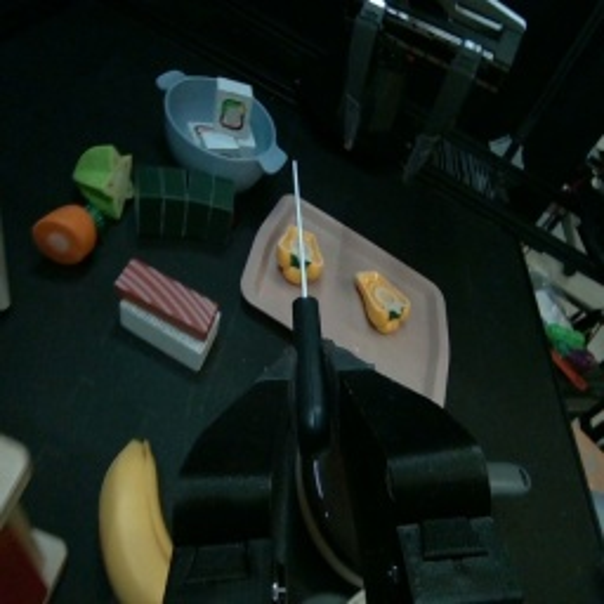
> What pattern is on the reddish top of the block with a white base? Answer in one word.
Stripes
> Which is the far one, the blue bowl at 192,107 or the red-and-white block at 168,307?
the blue bowl
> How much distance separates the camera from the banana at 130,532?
0.205 m
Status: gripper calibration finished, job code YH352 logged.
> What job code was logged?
Job code YH352
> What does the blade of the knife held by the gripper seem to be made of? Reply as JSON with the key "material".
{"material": "metal"}
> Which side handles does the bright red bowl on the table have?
The bowl on the table is light blue rather than bright red, and it has a handle tab on each of two opposite sides.
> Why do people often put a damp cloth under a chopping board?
The damp cloth keeps the board from sliding around while they cut.
